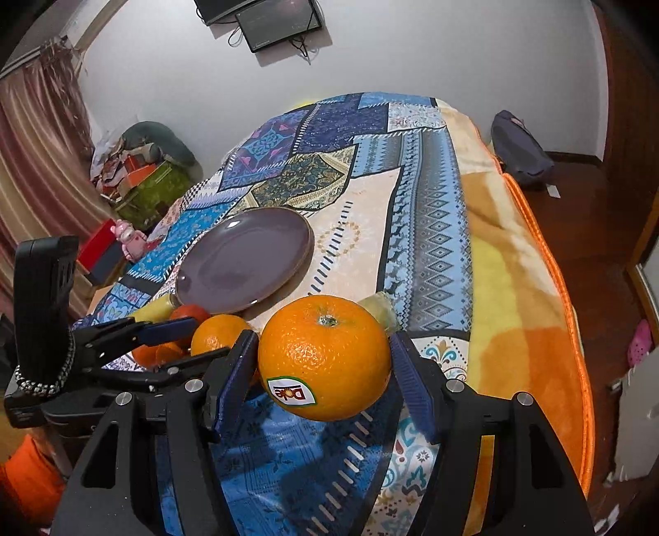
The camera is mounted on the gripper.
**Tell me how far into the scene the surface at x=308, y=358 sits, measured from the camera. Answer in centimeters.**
It's about 9.2 cm away.

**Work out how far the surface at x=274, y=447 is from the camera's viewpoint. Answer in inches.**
The surface at x=274, y=447 sits about 6.2 in away.

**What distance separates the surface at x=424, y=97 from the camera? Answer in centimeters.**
Depth: 52.6 cm.

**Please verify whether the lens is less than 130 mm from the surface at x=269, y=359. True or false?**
True

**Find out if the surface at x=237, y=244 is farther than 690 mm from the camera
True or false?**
False

